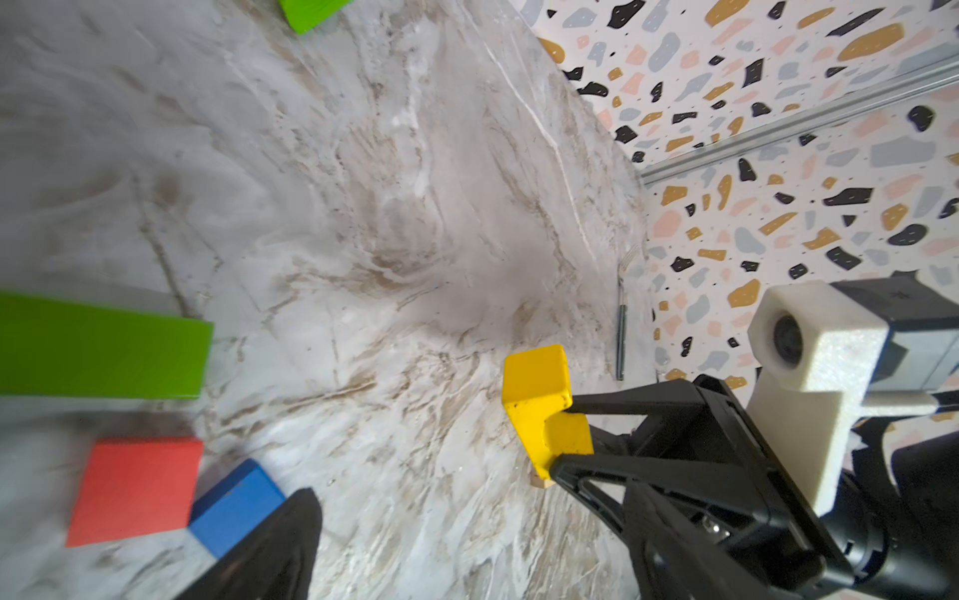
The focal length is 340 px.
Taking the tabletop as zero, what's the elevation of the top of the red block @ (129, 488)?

It reaches 0.015 meters.

